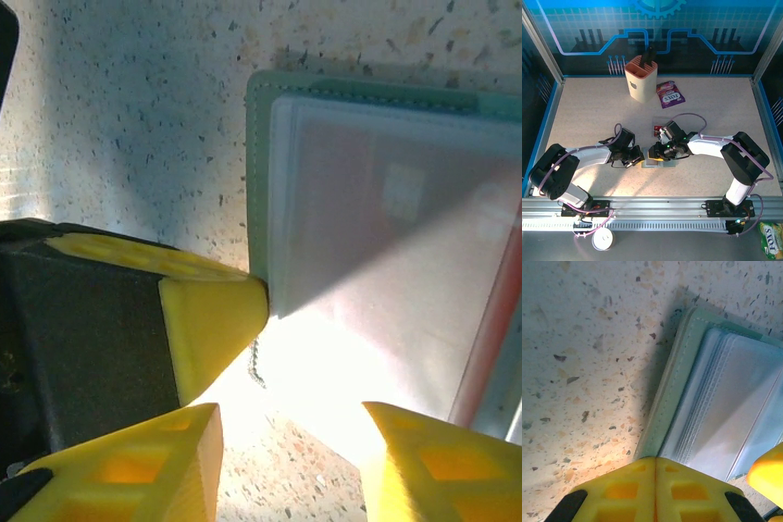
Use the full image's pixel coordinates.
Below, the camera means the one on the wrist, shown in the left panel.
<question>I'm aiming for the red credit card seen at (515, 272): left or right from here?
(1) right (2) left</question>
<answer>(1) right</answer>
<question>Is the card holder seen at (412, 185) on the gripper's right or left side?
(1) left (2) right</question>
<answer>(2) right</answer>
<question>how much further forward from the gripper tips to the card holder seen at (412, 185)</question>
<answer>0.6 in</answer>
